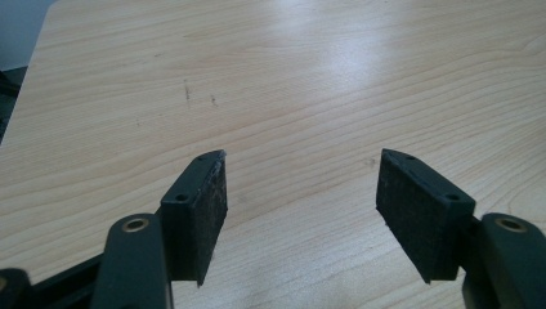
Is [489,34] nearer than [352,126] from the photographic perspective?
No

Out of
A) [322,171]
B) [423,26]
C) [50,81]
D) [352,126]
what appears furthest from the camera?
[423,26]

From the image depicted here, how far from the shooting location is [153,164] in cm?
20.0

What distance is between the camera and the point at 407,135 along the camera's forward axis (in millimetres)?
204

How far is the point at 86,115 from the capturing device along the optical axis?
23.7cm

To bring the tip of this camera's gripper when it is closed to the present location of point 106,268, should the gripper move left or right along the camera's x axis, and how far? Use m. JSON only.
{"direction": "left", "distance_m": 0.043}

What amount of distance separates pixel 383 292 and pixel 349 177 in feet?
0.233

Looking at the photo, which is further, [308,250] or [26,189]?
[26,189]

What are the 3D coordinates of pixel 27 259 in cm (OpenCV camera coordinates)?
(-14.3, 6.1, 16.2)

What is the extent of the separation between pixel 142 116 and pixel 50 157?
0.072m

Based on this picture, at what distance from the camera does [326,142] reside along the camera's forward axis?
205 millimetres

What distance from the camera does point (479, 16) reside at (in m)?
0.303

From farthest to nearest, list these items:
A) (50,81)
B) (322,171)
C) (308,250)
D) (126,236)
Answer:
1. (50,81)
2. (322,171)
3. (308,250)
4. (126,236)

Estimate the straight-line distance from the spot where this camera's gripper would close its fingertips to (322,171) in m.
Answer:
0.079

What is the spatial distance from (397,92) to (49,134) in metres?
0.288

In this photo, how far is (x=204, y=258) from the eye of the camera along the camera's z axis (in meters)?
0.079

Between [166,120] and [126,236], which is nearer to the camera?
[126,236]

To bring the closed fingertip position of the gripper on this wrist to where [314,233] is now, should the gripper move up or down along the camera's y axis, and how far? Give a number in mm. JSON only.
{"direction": "down", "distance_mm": 39}

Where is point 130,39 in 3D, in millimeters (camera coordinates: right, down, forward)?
(-161, -129, 312)

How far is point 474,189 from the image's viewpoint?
174 millimetres

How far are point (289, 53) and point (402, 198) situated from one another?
22.2cm

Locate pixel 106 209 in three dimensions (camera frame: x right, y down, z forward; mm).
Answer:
(-108, 36, 179)

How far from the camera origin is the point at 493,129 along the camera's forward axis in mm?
204

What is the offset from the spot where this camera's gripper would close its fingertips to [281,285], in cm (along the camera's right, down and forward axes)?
(-0.5, 6.1, 3.3)

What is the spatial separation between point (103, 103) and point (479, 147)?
301 millimetres

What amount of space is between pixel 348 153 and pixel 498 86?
151 mm

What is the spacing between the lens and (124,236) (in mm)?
64
